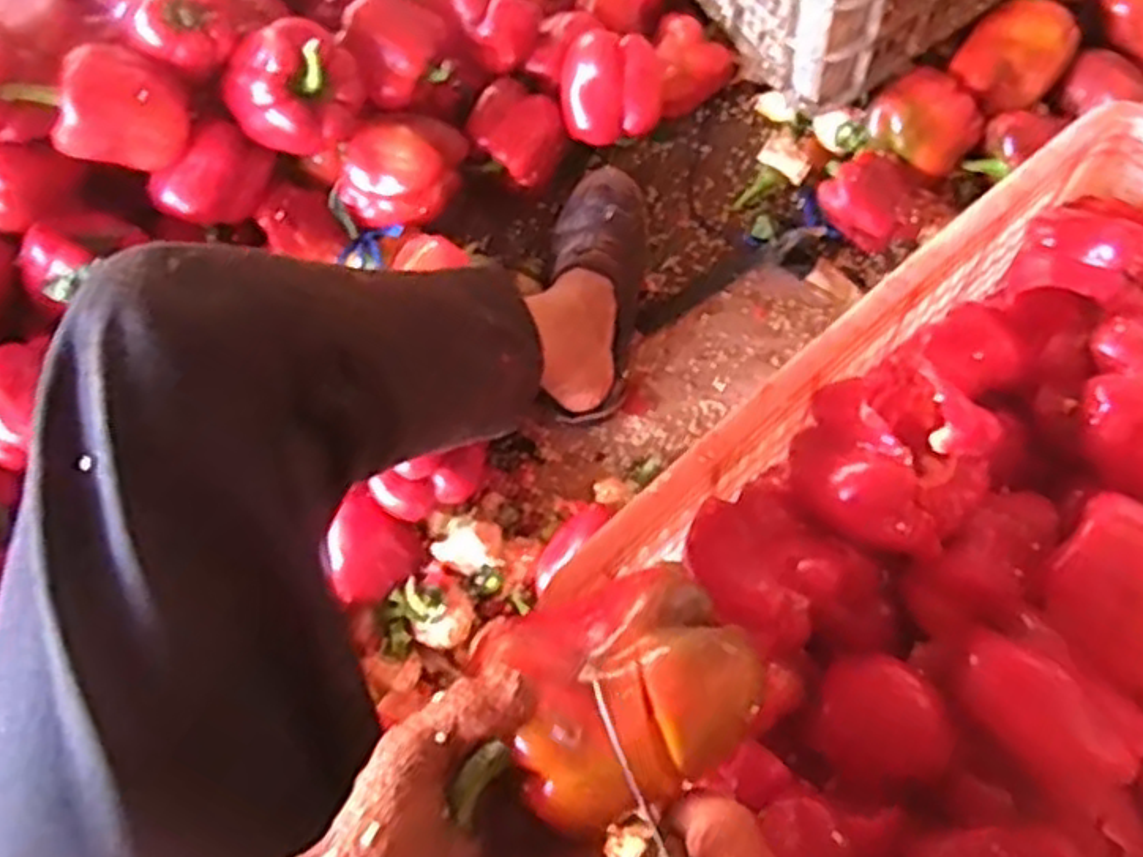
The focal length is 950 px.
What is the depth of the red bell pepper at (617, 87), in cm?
89.7
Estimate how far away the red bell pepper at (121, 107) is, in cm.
73.8
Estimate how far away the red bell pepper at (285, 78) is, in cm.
78.4
